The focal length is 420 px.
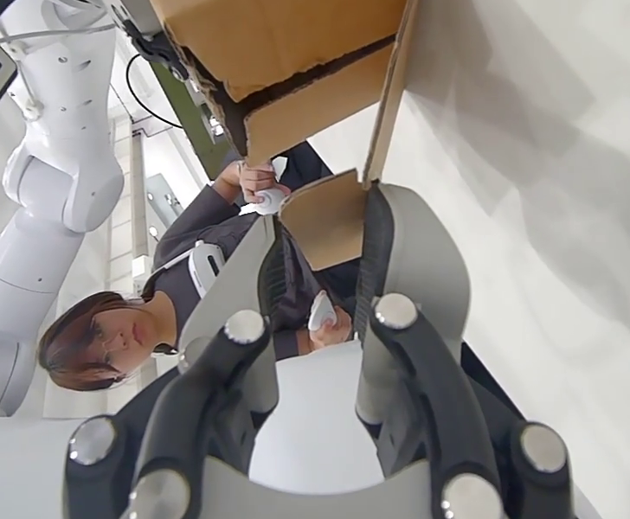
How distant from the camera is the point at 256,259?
0.109 meters

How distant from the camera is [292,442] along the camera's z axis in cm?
40.8

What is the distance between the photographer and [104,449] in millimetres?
71

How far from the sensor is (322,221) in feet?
0.396

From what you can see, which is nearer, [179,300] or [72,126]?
[72,126]

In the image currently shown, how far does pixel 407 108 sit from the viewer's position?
18.6 cm

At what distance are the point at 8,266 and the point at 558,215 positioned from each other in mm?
602

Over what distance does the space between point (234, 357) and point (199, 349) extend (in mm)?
11

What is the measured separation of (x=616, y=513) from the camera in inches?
7.19

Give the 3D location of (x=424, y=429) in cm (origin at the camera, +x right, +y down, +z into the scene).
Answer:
(1.8, 2.8, 6.9)

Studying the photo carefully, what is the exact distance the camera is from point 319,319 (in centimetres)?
93.1

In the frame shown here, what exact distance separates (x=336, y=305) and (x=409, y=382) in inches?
33.90

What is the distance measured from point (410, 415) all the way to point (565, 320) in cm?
10.2

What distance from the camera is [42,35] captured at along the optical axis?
296 millimetres

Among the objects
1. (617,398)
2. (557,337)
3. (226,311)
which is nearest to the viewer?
(226,311)

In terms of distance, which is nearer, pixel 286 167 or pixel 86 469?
pixel 86 469

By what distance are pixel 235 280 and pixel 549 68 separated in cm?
9.3

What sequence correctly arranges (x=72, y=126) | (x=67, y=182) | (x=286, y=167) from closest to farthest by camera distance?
(x=72, y=126), (x=67, y=182), (x=286, y=167)

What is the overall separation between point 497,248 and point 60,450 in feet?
1.434

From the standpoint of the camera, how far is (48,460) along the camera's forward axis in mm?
396

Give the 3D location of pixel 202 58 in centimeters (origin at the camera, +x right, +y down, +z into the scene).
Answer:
(-3.2, -5.6, 11.0)

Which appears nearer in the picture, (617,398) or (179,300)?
(617,398)

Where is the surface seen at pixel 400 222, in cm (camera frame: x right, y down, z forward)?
(2.0, -0.9, 9.9)
